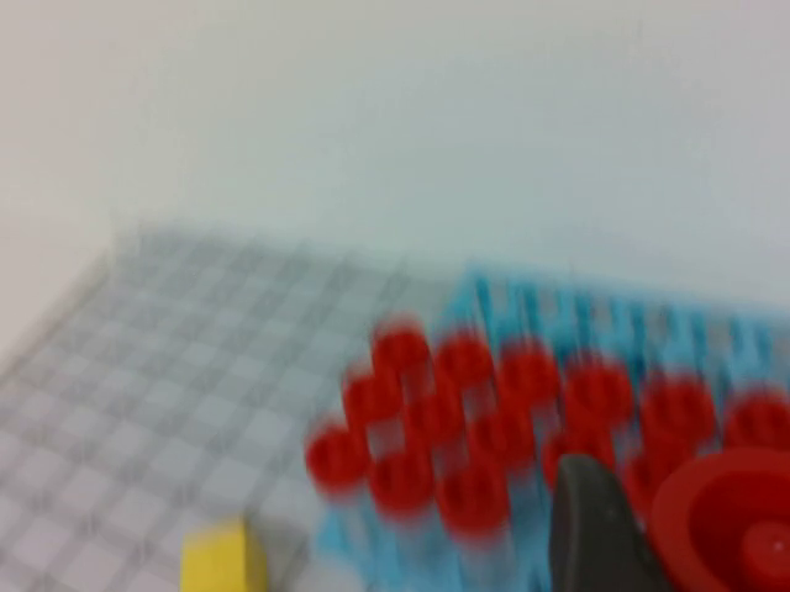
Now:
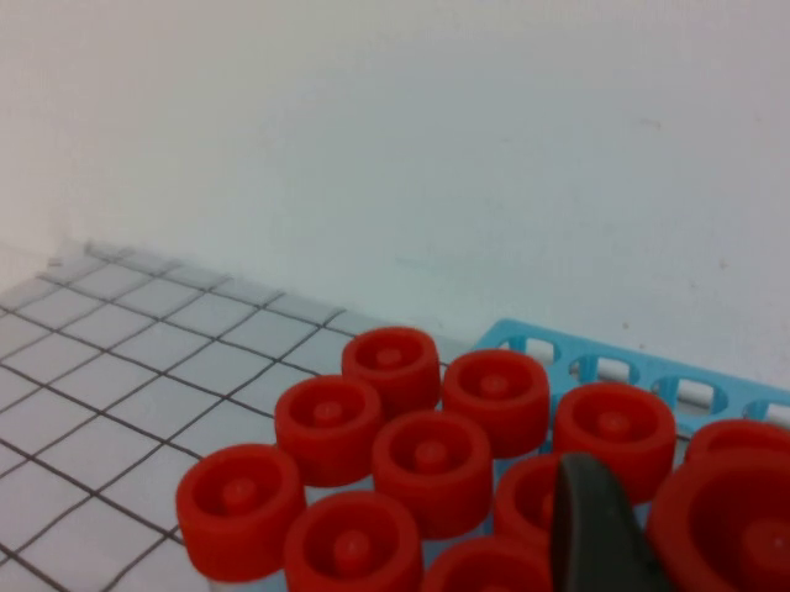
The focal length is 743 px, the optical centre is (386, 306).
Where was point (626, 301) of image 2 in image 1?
[576, 228]
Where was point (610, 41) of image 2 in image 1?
[534, 65]
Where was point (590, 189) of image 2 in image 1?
[538, 159]
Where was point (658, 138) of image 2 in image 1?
[577, 125]
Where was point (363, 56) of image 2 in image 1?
[361, 79]
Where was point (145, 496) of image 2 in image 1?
[274, 410]
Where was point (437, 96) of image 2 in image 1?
[420, 104]
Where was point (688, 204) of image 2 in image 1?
[605, 165]
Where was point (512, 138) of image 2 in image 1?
[479, 129]
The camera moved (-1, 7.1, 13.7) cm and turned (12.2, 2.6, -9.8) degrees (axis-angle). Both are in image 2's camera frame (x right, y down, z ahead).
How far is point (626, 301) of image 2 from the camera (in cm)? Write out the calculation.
In image 1: (576, 228)
Lens distortion: small
Without the rotation = (576, 228) rotated by (-12.2, -2.6, 9.8) degrees = (538, 417)
Disparity in y = 417 − 301 = 116 px
Pixels from centre = 417 − 306 = 111 px
Depth = (focal length × move down − pixels from centre × move ahead) ÷ disparity = (743 × 7.1 − 111 × 13.7) ÷ 116 = (5275.3 − 1520.7) ÷ 116 = 3754.6 ÷ 116 = 32.4 cm
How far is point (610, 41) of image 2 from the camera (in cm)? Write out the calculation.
In image 1: (534, 65)
Lens distortion: small
Without the rotation = (534, 65) rotated by (-12.2, -2.6, 9.8) degrees = (518, 256)
Disparity in y = 256 − 41 = 215 px
Pixels from centre = 256 − 306 = -50 px
Depth = (focal length × move down − pixels from centre × move ahead) ÷ disparity = (743 × 7.1 − (-50) × 13.7) ÷ 215 = (5275.3 − (-685)) ÷ 215 = 5960.3 ÷ 215 = 27.7 cm
